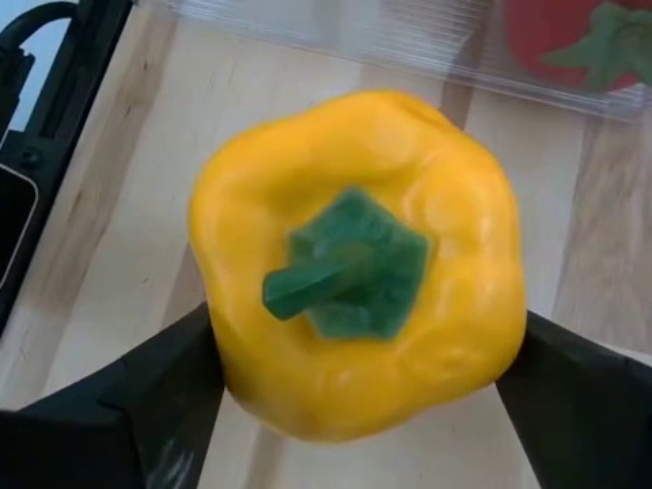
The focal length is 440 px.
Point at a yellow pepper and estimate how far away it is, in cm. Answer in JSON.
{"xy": [355, 228], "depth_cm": 8.0}
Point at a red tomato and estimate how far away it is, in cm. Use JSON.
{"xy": [548, 22], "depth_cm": 13.3}
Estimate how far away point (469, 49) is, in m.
0.17
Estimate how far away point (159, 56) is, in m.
0.17
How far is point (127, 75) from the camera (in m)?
0.17
